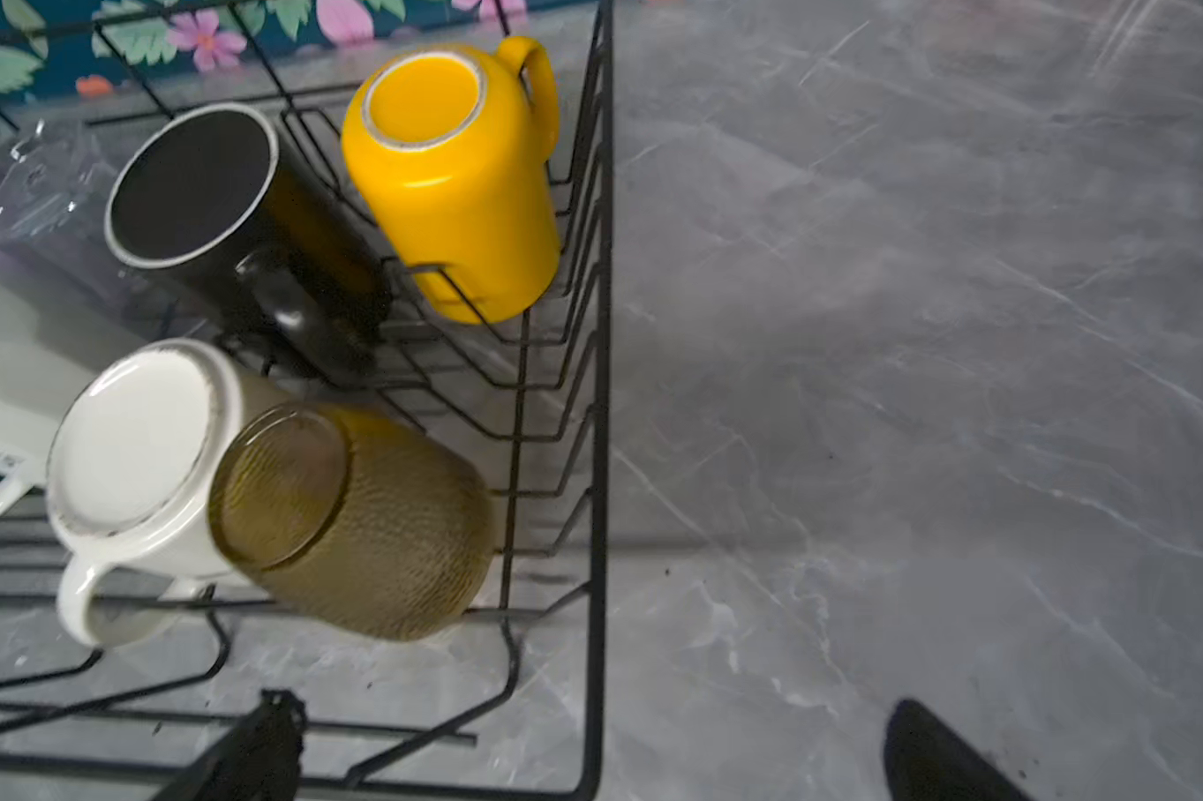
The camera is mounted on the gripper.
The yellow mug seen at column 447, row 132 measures 77 millimeters across.
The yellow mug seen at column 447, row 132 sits 230 millimeters from the camera.
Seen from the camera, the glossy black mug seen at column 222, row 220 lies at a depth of 230 millimeters.
